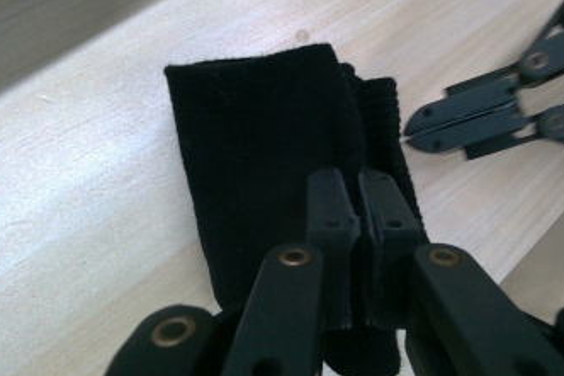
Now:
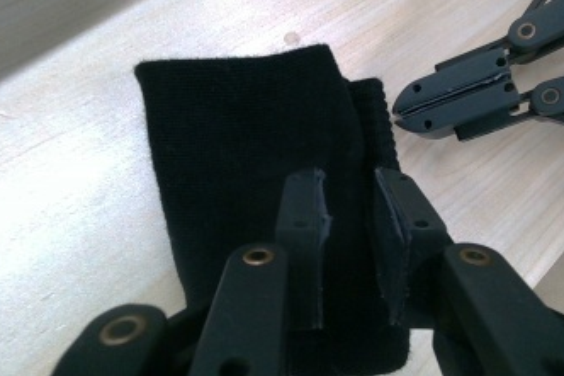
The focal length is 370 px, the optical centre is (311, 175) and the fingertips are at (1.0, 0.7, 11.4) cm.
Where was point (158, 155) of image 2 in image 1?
[187, 153]
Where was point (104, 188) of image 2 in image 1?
[133, 167]
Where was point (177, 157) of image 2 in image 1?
[204, 155]
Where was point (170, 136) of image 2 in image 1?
[198, 136]
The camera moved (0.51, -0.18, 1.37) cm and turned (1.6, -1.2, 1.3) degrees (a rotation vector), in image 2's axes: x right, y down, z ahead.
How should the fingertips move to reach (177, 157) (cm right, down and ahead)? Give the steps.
Match in image 1: (204, 155)
Lens distortion: small
With the camera's turn undone = (204, 155) rotated by (-1.6, 1.2, -1.3) degrees = (212, 168)
Parallax in x = 212 − 177 = 35 px
Pixels from centre = 212 − 311 = -99 px
Depth = (focal length × move right − pixels from centre × move ahead) / parallax = (370 × 0.51 − (-99) × 1.37) / 35 = (188.7 − (-135.63)) / 35 = 324.33 / 35 = 9.3 cm
Right of the camera = (x − centre x) × depth / focal length = (177 − 311) × 9.3 / 370 = -3.4 cm
Down from the camera = (y − centre y) × depth / focal length = (157 − 175) × 9.3 / 370 = -0.5 cm
From the fingertips = (right, down, depth) − fingertips = (-3.4, -0.5, 9.3) − (1.0, 0.7, 11.4) = (-4.4, -1.2, -2.1) cm
Would the fingertips close on that exact spot? maybe
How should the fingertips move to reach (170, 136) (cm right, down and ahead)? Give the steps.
Match in image 1: (198, 136)
Lens distortion: small
With the camera's turn undone = (198, 136) rotated by (-1.6, 1.2, -1.3) degrees = (206, 149)
Parallax in x = 206 − 170 = 36 px
Pixels from centre = 206 − 311 = -105 px
Depth = (focal length × move right − pixels from centre × move ahead) / parallax = (370 × 0.51 − (-105) × 1.37) / 36 = (188.7 − (-143.85)) / 36 = 332.55 / 36 = 9.2 cm
Right of the camera = (x − centre x) × depth / focal length = (170 − 311) × 9.2 / 370 = -3.5 cm
Down from the camera = (y − centre y) × depth / focal length = (136 − 175) × 9.2 / 370 = -1.0 cm
From the fingertips = (right, down, depth) − fingertips = (-3.5, -1.0, 9.2) − (1.0, 0.7, 11.4) = (-4.5, -1.7, -2.2) cm
Would the fingertips close on that exact spot? no
